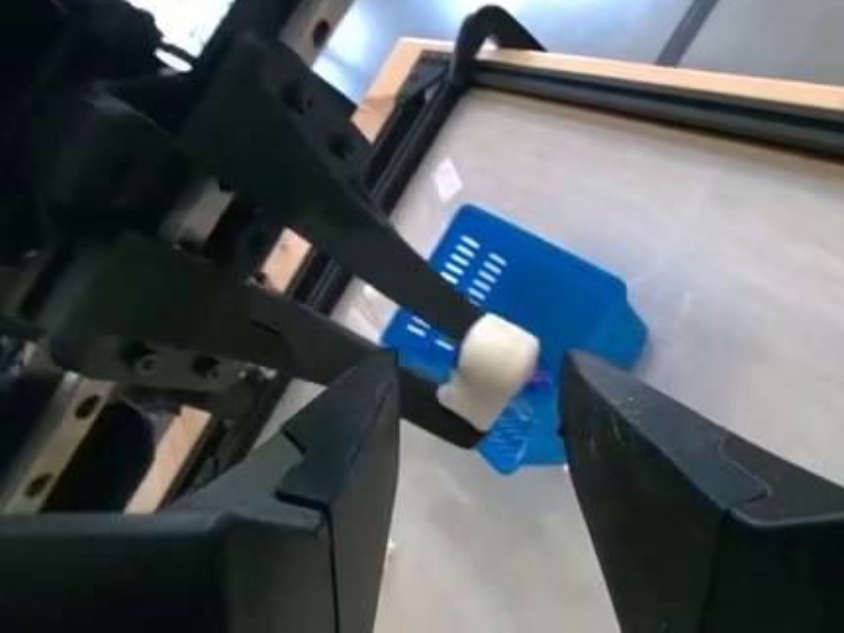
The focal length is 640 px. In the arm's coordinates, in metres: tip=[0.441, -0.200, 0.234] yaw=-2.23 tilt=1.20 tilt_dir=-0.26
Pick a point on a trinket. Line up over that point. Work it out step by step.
Trinket: at (496, 363)
Going straight down, the gripper lands at: (496, 384)
Offset right in the image ≈ 0.001 m
Offset up in the image ≈ 0.004 m
Image right, in the arm's axes = (cos(yaw), sin(yaw)) = (cos(-2.23), sin(-2.23)) = (-0.612, -0.790)
Image up, in the arm's axes = (-sin(yaw), cos(yaw)) = (0.790, -0.612)
Move = offset right × image right + offset up × image up = 0.001 × (-0.612, -0.790) + 0.004 × (0.790, -0.612) = (0.003, -0.003) m
Target = tip + move = (0.441, -0.200) + (0.003, -0.003) = (0.444, -0.203) m
Distance to move = √(0.003² + (-0.003)²) = 0.004 m
Lined up to begin with (within 0.02 m)? 0.004 < 0.02, so yes
